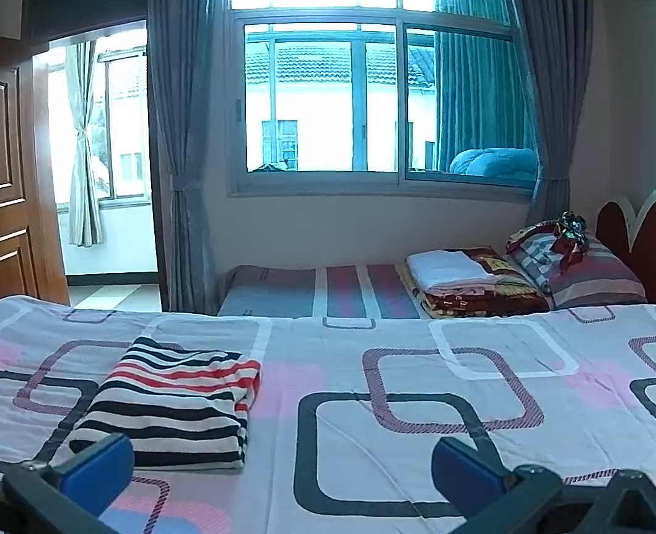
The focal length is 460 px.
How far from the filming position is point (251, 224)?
7.556ft

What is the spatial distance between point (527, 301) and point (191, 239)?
5.056 feet

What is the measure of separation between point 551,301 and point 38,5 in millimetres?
3023

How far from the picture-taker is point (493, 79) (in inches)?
130.20

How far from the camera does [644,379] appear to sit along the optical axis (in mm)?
689

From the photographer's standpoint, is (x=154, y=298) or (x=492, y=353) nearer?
(x=492, y=353)

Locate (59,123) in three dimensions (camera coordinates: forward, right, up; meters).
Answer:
(3.498, -2.327, 1.363)

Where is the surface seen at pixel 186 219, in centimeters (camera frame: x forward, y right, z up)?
(216.7, -67.8, 24.2)

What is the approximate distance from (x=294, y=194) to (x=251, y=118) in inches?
18.97

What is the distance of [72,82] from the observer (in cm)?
342.0

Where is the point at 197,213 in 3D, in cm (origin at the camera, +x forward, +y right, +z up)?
(219.1, -62.8, 27.2)

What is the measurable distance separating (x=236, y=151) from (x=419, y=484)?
6.711 feet

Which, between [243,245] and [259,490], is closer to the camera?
[259,490]

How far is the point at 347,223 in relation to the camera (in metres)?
2.339

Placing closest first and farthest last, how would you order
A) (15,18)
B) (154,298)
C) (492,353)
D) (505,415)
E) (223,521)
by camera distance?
(223,521) → (505,415) → (492,353) → (15,18) → (154,298)

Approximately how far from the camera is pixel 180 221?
2167 millimetres

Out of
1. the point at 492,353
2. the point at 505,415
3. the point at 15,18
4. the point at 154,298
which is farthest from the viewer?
the point at 154,298

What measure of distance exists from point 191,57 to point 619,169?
7.345 feet

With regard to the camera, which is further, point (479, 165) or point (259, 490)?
point (479, 165)

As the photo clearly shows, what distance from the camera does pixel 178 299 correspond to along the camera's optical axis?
224.0 cm

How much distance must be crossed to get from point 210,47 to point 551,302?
1.928m

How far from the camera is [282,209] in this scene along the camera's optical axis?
2303mm

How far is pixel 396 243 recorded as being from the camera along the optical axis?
237.0cm
